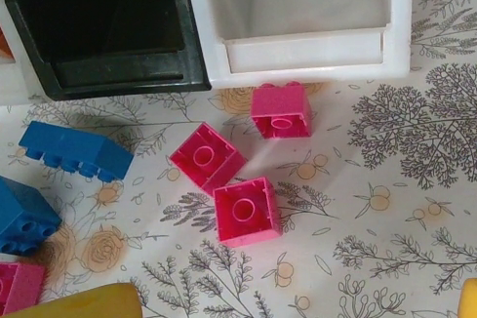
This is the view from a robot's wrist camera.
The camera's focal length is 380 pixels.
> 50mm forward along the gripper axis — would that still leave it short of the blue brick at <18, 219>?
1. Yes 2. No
1.
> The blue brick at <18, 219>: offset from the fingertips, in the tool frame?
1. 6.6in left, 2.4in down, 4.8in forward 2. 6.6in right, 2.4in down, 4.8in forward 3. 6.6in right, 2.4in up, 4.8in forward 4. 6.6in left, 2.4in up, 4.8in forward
1.
